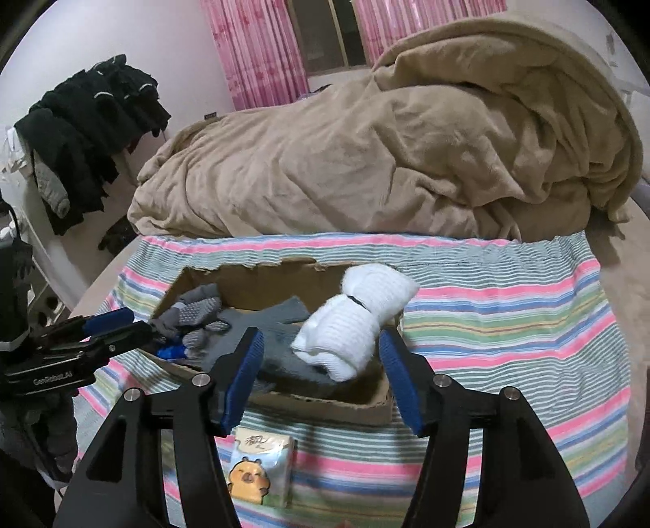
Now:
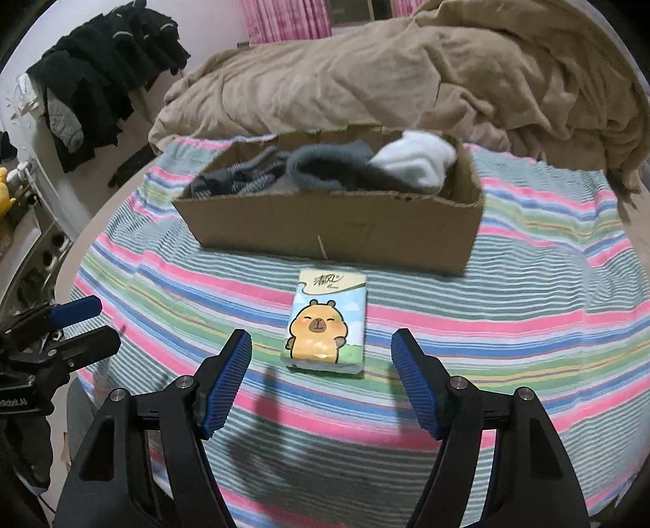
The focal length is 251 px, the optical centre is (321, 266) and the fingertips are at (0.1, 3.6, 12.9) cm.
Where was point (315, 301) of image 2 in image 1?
[246, 458]
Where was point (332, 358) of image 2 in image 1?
[258, 501]
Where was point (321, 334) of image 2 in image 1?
[250, 484]
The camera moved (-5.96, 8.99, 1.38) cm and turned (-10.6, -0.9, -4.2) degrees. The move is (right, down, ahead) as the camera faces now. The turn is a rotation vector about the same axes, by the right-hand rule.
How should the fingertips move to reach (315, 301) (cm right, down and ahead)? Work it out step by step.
In image 1: (246, 458)
Lens distortion: too large to triangulate
Depth ≈ 15.1 cm
Right of the camera = (x - centre x) × depth / focal length = (315 - 321) × 15.1 / 251 = -0.4 cm
Down from the camera = (y - centre y) × depth / focal length = (301 - 266) × 15.1 / 251 = 2.1 cm
Offset = (right, down, depth) - fingertips = (-0.4, 2.1, 15.1) - (0.1, 3.6, 12.9) = (-0.5, -1.5, 2.2) cm
Between the fingers? no
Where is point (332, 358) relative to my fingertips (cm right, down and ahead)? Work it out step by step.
In image 1: (258, 501)
Lens distortion: too large to triangulate
Depth ≈ 12.8 cm
Right of the camera ≈ 0.6 cm
Down from the camera ≈ 4.9 cm
Offset = (right, down, depth) - fingertips = (0.6, 4.9, 12.8) - (0.1, 3.6, 12.9) = (0.5, 1.3, -0.1) cm
Between the fingers? maybe
